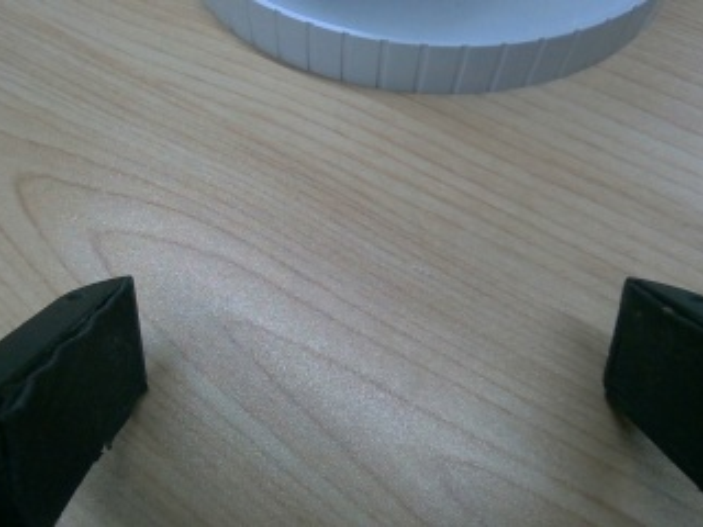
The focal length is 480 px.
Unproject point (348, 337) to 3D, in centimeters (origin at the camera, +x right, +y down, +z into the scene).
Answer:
(-0.1, 1.5, 10.0)

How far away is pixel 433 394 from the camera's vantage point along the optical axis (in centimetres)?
9.5

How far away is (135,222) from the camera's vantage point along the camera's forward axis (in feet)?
0.362

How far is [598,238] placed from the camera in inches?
4.43

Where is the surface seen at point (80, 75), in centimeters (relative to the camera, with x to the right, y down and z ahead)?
(-7.7, -5.3, 13.1)

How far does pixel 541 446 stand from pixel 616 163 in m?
0.074

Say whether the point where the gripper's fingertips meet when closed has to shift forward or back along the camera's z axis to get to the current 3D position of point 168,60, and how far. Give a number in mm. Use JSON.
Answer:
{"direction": "forward", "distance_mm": 22}

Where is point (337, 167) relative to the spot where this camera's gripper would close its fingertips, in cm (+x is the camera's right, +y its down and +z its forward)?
(-0.8, -3.0, 0.7)

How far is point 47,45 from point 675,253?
17.7 centimetres

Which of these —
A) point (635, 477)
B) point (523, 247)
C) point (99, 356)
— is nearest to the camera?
point (99, 356)

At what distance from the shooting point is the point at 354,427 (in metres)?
0.092

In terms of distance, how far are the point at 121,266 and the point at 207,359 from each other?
0.030 meters

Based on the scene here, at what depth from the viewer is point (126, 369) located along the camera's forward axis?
0.076 m

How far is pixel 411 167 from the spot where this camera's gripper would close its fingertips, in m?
0.033

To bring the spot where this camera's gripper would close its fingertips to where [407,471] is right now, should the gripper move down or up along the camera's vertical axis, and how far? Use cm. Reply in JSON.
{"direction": "down", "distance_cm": 3.2}

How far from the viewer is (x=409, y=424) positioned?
0.302ft

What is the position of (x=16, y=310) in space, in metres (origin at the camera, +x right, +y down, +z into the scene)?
(-0.072, 0.010, 0.099)

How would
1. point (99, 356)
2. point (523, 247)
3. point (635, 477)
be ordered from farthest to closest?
1. point (523, 247)
2. point (635, 477)
3. point (99, 356)

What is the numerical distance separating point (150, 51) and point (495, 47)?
9.7 centimetres

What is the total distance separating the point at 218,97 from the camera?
12.9cm

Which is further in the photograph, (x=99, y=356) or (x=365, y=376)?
(x=365, y=376)

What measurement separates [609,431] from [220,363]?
77 millimetres

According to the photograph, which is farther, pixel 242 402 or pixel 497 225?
pixel 497 225

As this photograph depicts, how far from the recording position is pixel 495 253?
0.110m

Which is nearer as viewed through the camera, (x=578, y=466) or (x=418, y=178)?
(x=578, y=466)

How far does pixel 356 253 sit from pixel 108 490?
6.7 cm

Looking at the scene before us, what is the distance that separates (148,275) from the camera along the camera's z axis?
0.104 metres
